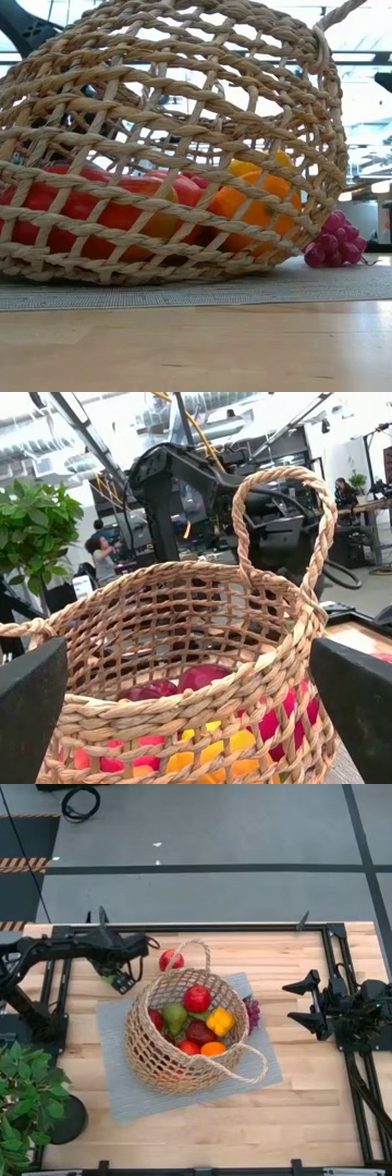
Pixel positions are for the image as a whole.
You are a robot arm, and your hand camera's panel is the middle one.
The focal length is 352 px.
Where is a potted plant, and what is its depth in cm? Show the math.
Location: (23, 529)
Endpoints: (7, 573), (25, 480)
Span in the image = √((25 - 7)² + (573 - 480)²) = 95 px
Actual span ≈ 16.6 cm
Distance = focal length · actual span / span in the image = 352 · 16.6 / 95 = 61.5 cm
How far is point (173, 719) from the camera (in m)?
0.20
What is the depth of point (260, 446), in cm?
543.8
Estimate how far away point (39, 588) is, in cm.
63.7
